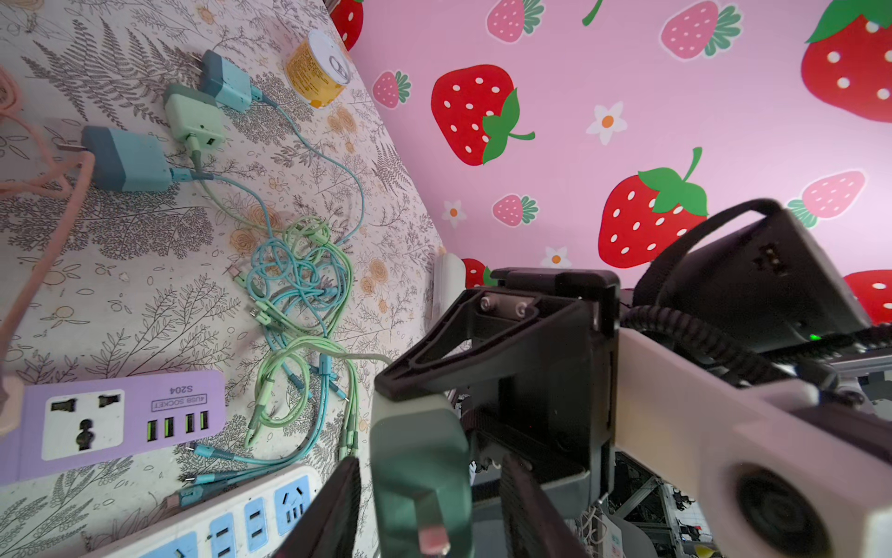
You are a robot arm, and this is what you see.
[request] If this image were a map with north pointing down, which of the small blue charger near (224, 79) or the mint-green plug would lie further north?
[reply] the mint-green plug
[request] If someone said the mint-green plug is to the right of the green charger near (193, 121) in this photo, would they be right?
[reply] yes
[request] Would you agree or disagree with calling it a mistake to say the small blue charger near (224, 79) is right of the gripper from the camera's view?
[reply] agree
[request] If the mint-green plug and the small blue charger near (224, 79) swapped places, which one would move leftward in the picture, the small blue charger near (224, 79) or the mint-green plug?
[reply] the mint-green plug
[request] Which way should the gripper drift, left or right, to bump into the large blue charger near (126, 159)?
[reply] left
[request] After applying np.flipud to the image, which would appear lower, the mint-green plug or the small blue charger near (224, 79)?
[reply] the small blue charger
